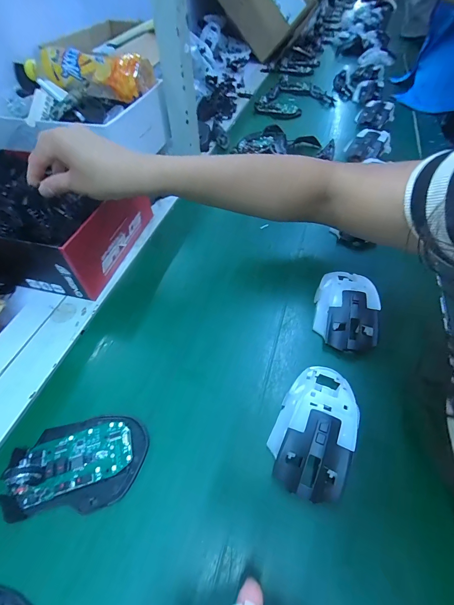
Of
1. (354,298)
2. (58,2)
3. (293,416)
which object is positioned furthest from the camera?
(58,2)

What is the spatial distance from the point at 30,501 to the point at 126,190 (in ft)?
0.972

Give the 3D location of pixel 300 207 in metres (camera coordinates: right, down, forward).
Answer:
(0.085, -0.111, 0.344)

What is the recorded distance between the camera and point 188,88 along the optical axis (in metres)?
0.480

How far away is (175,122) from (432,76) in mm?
600

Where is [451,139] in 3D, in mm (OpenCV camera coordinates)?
(515, -373, 678)

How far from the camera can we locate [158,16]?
0.416 metres

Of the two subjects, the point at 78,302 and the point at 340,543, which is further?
the point at 78,302

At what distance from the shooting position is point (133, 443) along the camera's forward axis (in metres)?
0.269

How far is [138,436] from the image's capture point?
27.5cm

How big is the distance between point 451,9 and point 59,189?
76.4 cm

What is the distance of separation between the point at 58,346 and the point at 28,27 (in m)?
0.793

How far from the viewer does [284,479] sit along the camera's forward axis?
0.241 metres

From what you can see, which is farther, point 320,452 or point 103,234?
point 103,234

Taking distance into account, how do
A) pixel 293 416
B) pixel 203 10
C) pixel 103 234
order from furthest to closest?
1. pixel 203 10
2. pixel 103 234
3. pixel 293 416

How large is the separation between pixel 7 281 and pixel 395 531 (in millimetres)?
520

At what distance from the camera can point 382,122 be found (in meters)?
0.637

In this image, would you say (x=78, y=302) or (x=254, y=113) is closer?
(x=78, y=302)

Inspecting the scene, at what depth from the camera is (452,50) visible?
0.577 meters

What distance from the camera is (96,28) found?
630mm

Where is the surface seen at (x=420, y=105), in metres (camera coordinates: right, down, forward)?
(0.472, -0.482, 0.723)

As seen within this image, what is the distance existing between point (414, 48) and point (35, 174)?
1178 mm

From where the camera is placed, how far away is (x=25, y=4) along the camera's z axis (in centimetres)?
63.8
